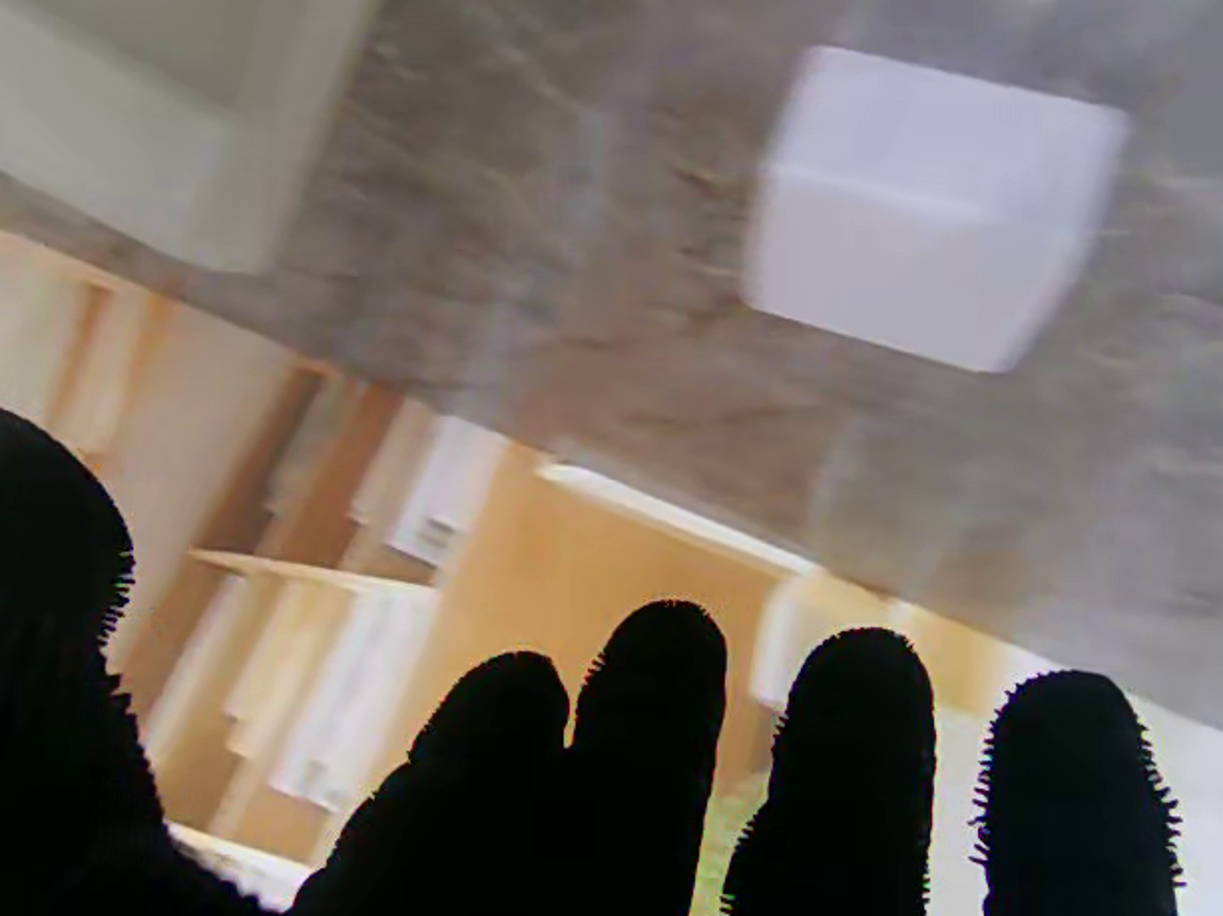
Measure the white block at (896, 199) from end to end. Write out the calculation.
Real size ≈ 5.9 cm
Edges: (765, 163), (1086, 252)
Size in the image = √((1086 - 765)² + (252 - 163)²) = 333 px
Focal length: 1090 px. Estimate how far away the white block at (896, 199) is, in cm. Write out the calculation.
Depth = focal length · real size / size in the image = 1090 · 5.9 / 333 = 19.3 cm
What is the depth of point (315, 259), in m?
0.41
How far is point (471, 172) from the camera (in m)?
0.31
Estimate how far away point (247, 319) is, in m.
0.52
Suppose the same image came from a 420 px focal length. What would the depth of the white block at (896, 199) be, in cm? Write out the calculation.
Depth = focal length · real size / size in the image = 420 · 5.9 / 333 = 7.4 cm
